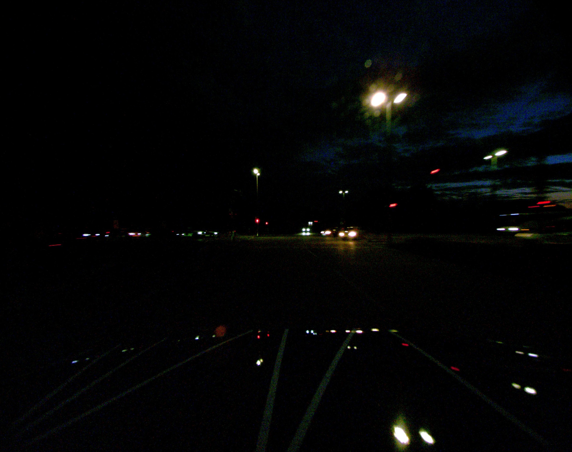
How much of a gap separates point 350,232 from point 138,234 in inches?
1084

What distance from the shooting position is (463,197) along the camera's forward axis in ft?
109

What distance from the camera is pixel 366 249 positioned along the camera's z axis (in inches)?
537

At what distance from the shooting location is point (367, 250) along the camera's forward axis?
42.3 feet

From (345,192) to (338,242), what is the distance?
110 ft

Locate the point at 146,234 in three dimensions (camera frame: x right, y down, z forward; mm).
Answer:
(-20918, 1008, 29853)

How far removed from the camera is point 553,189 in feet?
52.8

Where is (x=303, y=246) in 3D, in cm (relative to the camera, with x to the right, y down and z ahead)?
(136, 147, 1627)

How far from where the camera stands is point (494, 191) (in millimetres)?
28128

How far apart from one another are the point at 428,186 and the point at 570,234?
51.5m

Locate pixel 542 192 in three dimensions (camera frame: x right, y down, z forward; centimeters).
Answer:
(2098, -292, 1648)

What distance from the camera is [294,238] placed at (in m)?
27.4

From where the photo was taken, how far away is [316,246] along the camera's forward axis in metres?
16.2

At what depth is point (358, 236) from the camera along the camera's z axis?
22.3 metres

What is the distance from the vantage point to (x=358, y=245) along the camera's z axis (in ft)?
54.5
